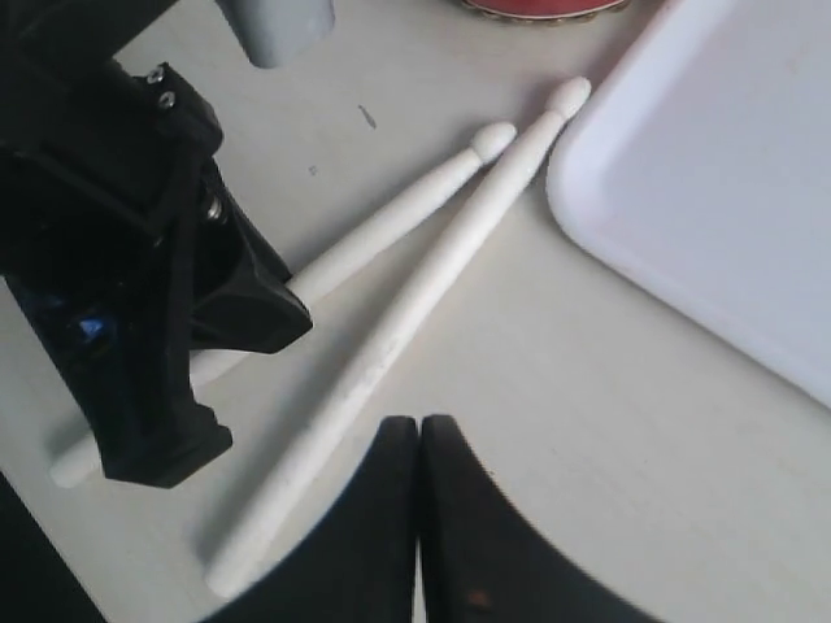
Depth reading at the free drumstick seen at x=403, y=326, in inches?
The estimated depth of the free drumstick seen at x=403, y=326 from the camera is 9.7 inches.
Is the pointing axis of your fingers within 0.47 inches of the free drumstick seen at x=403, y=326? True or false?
False.
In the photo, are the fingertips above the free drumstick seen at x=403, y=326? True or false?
False.
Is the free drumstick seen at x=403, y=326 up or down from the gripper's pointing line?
To aim directly at the free drumstick seen at x=403, y=326, the end effector must shift, in its own frame, down.
